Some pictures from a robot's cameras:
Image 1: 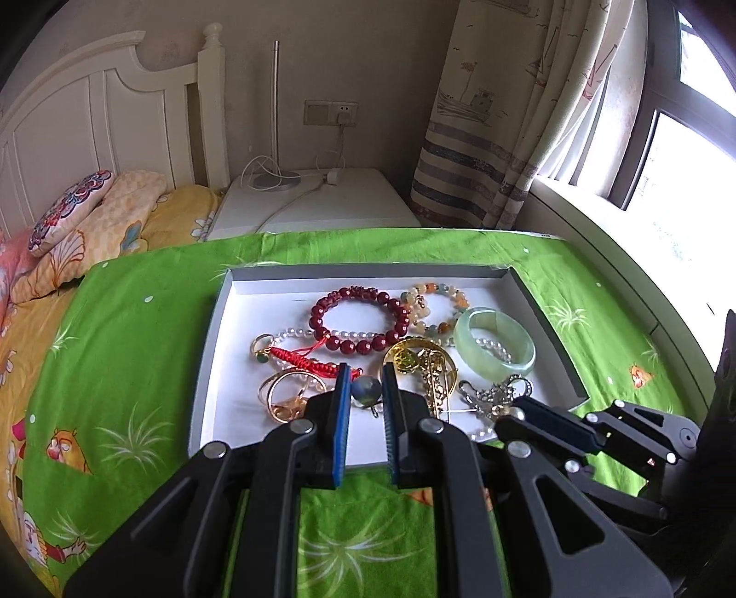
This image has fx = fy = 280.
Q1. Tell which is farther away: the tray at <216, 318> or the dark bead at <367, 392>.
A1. the tray

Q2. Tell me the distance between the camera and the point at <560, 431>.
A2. 10.9 cm

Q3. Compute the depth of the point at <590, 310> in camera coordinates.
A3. 29.9 cm

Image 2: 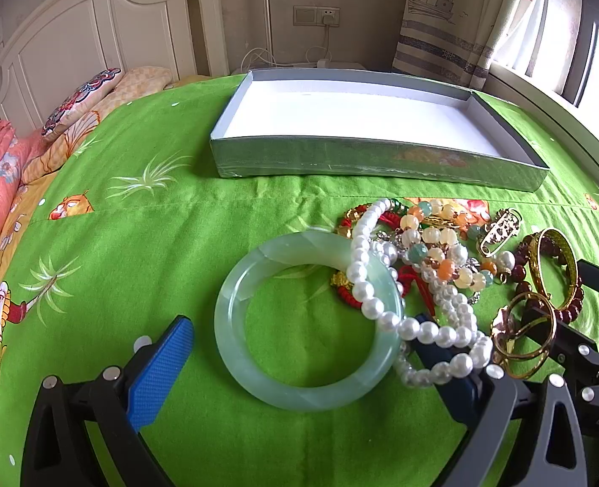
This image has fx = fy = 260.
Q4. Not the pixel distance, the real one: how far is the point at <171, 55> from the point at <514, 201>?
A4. 111.3 cm

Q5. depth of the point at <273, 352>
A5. 10.8 cm

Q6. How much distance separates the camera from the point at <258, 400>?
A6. 9.5 cm

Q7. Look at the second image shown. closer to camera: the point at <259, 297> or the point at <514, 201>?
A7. the point at <259, 297>

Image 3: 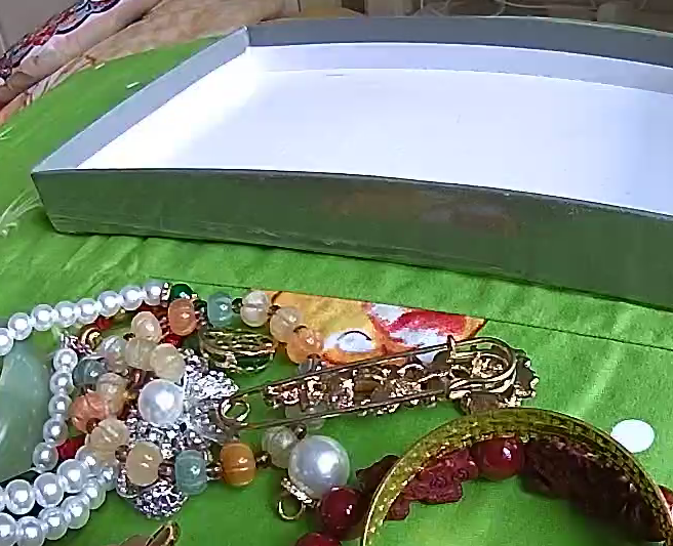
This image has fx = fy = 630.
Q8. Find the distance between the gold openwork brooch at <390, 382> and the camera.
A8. 14.6 cm

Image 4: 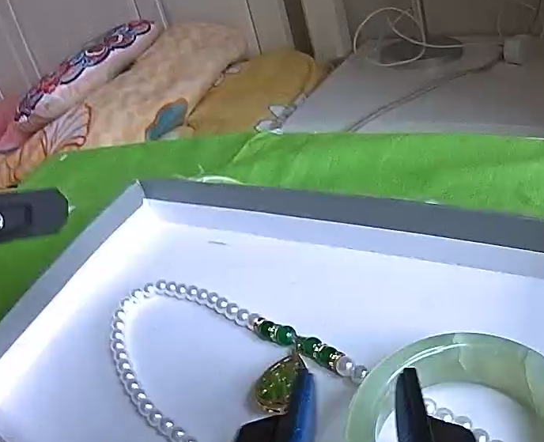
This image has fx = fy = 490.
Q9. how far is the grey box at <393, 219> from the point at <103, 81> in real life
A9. 85.3 cm

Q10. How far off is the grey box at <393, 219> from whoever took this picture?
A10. 21.2 cm

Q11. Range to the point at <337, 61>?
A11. 94.9 cm

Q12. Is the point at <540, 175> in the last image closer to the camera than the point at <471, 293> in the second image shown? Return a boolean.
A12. false

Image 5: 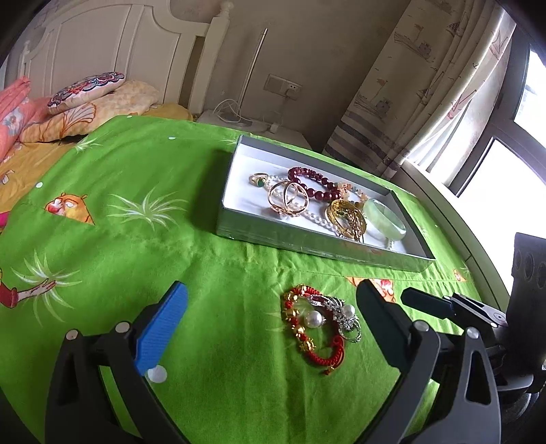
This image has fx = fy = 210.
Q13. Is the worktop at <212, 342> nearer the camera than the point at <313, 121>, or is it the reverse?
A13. the worktop at <212, 342>

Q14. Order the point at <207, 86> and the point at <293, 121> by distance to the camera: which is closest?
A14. the point at <207, 86>

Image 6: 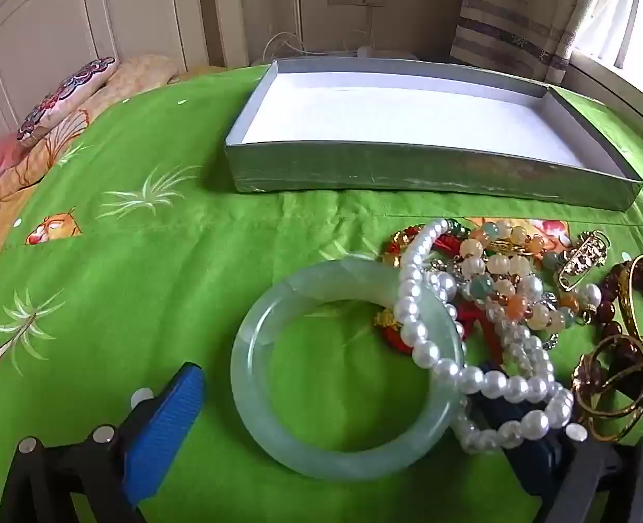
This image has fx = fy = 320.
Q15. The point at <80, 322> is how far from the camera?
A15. 13.1 cm

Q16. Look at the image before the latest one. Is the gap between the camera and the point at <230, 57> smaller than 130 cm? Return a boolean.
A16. true

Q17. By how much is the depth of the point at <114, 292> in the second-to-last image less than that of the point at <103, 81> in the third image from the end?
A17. 80.6 cm

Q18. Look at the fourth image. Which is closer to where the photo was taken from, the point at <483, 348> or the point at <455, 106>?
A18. the point at <483, 348>

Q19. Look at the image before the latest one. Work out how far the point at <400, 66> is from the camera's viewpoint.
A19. 53.3 cm

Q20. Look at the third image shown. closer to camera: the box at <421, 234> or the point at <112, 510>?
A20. the point at <112, 510>

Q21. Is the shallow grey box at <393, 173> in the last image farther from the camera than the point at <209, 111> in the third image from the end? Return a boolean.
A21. false

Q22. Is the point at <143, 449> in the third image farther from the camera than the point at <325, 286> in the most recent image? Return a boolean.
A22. true

